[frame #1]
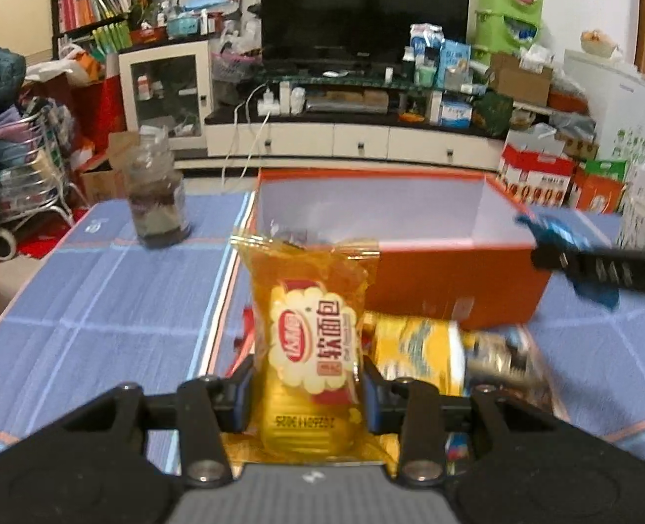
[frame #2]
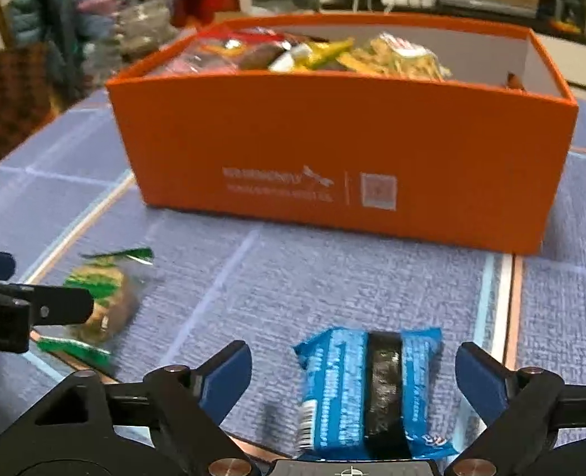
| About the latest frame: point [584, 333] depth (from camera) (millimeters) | 178 |
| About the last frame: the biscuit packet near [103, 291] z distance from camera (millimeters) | 226 |
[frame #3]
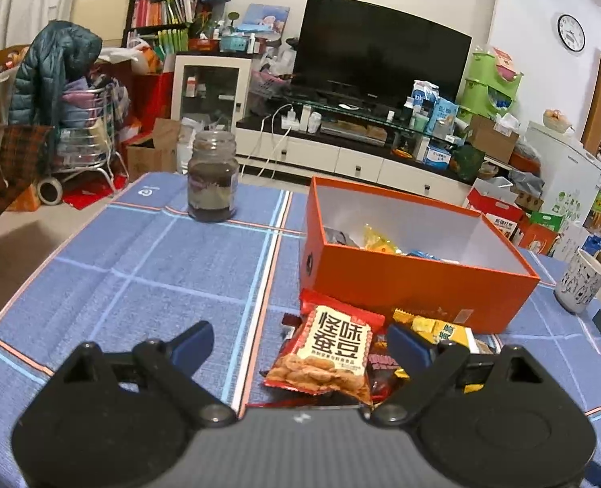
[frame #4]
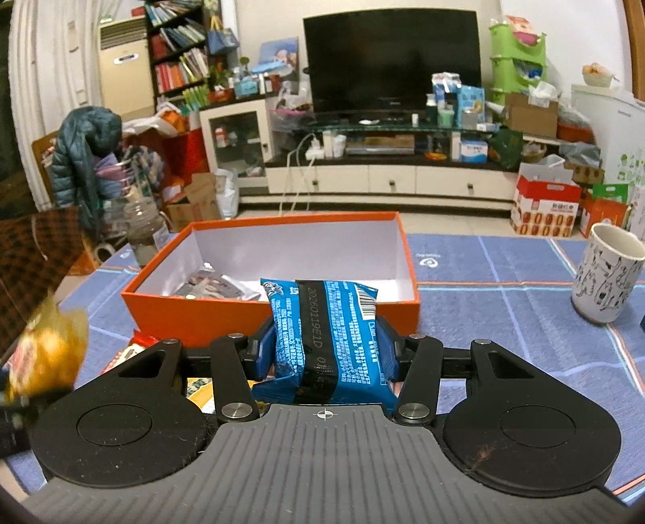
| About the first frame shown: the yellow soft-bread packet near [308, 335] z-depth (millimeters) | 128 |
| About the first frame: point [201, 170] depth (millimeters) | 1673 |
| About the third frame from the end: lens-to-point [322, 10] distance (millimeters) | 1478 |
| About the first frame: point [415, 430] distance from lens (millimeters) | 74 |
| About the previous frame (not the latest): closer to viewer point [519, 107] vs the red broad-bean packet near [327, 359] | red broad-bean packet near [327, 359] |
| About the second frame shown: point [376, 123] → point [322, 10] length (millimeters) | 1528 |
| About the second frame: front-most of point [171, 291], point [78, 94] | point [171, 291] |
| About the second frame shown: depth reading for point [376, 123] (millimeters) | 206 |
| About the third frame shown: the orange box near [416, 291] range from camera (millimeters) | 283 |
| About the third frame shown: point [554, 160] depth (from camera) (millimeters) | 1376 |
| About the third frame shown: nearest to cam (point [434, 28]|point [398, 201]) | point [398, 201] |
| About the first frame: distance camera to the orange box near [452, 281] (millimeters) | 304 |
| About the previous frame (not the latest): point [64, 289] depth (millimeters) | 276 |
